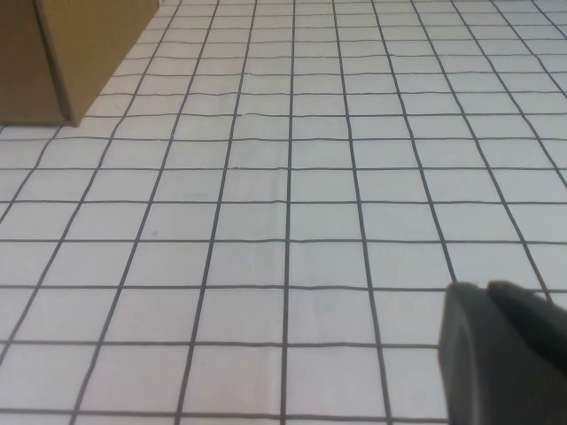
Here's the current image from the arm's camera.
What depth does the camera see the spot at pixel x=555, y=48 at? 54.1 cm
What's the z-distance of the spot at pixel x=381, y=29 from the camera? 59.4 cm
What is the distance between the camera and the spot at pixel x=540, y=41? 55.4 cm
